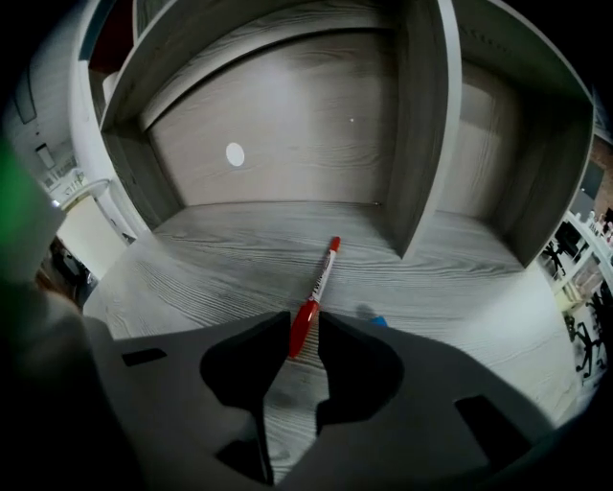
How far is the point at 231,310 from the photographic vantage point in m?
0.130

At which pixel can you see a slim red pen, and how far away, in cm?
[321, 278], 14.2 cm

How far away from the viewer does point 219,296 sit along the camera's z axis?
0.143 m

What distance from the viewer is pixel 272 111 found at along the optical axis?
182 mm

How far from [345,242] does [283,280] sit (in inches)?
3.64

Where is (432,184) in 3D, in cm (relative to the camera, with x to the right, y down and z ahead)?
(10.5, -4.7, 8.9)

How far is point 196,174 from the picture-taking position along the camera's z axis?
0.302 meters

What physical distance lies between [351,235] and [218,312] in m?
0.185

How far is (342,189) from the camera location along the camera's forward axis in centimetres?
24.6

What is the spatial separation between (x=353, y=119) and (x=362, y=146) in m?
0.042

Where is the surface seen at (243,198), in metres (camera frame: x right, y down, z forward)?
(-0.143, -0.107, 0.321)

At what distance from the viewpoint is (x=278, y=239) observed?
20.4 centimetres

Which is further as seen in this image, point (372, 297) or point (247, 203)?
point (247, 203)

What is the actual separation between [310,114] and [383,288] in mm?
252

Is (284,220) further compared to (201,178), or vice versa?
(201,178)

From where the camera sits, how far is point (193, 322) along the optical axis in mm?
120

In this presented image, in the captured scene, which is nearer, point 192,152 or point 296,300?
point 296,300

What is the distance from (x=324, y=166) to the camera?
0.227m
